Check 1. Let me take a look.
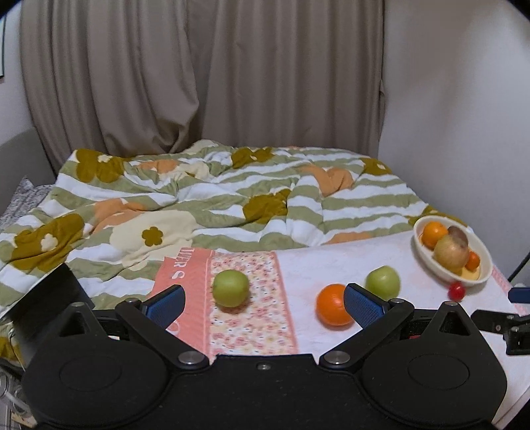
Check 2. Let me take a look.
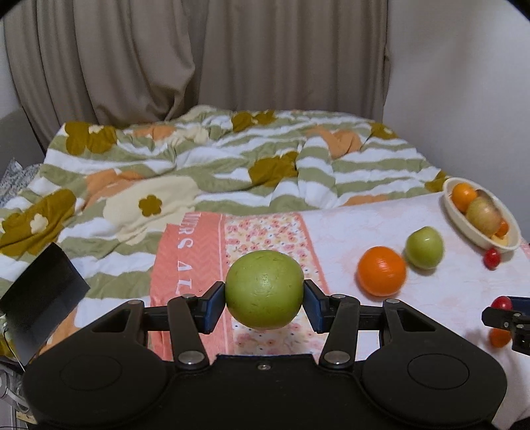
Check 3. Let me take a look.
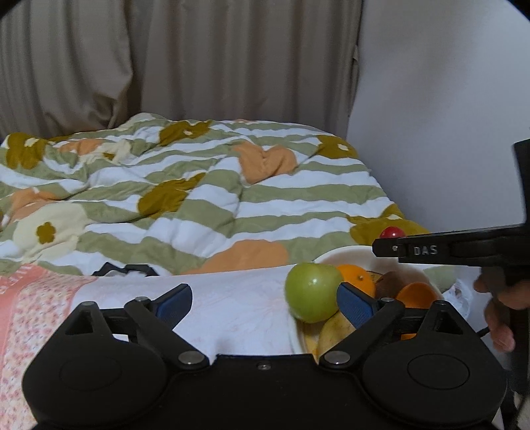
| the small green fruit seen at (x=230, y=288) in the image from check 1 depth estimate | 311 millimetres |
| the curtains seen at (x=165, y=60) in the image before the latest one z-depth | 889 millimetres |
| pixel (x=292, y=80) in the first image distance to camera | 1185 millimetres |
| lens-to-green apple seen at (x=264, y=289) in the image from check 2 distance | 126 millimetres |
